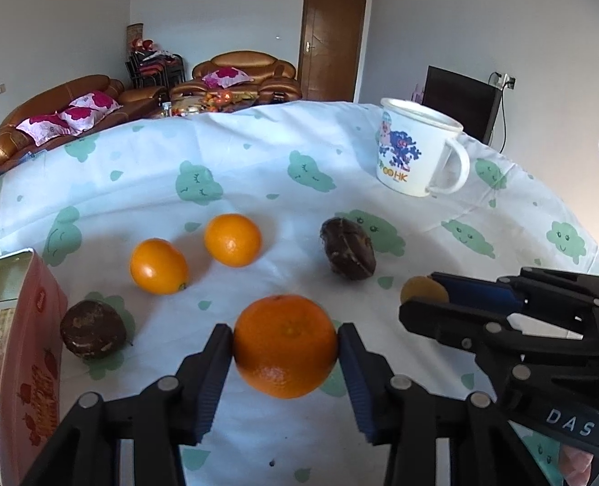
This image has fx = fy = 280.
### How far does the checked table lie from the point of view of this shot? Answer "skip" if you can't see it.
skip

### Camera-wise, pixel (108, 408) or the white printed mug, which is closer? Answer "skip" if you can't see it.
Pixel (108, 408).

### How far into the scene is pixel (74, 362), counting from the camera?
About 11.3 centimeters.

